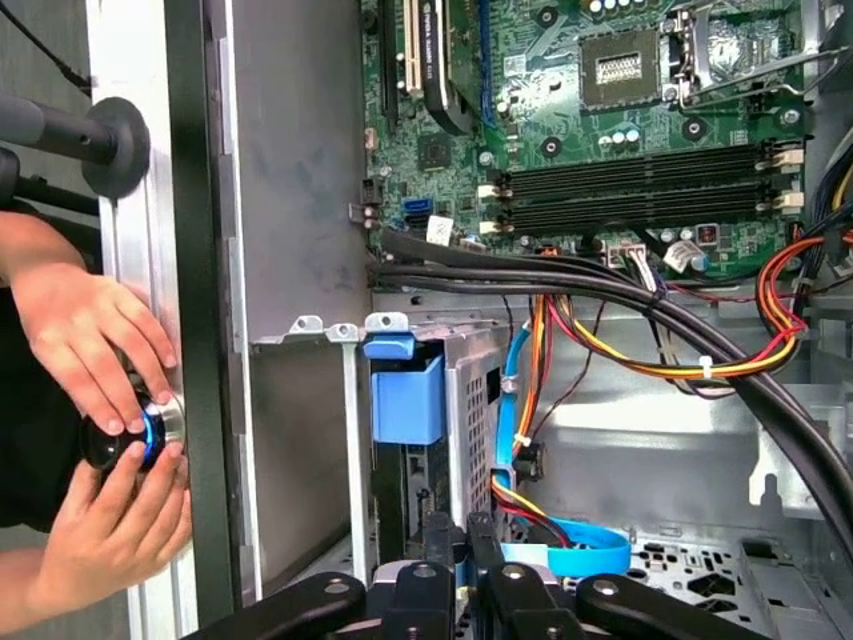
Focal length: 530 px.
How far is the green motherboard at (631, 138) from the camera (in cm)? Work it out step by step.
Physical span ≈ 24.2 cm
Edges: (365, 138), (803, 138)
Span in the image = 803 − 365 = 438 px
Distance = focal length × physical span / span in the image = 530 × 24.2 / 438 = 29.3 cm
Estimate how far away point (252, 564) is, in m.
0.21
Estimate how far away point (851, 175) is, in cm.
25.0
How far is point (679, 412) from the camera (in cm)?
30.4
